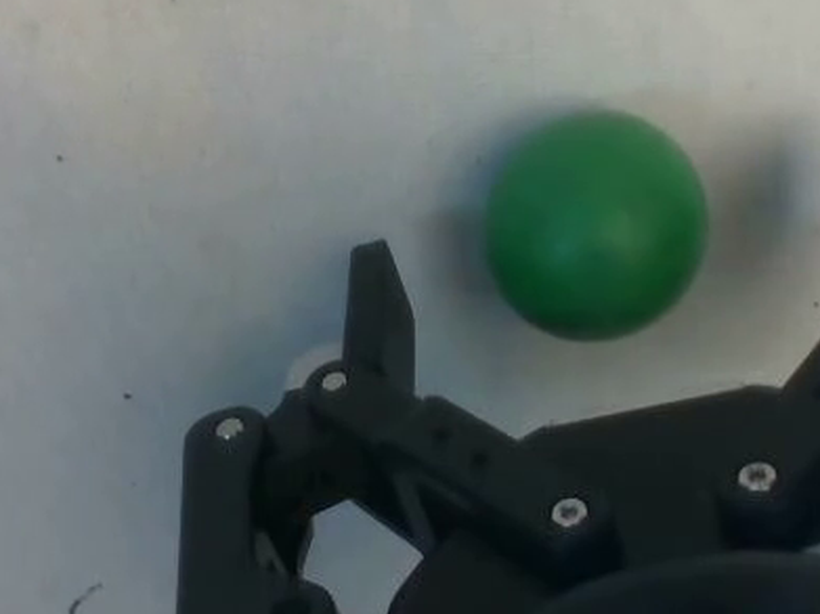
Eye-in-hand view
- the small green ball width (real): 4.0 cm
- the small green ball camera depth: 21.9 cm
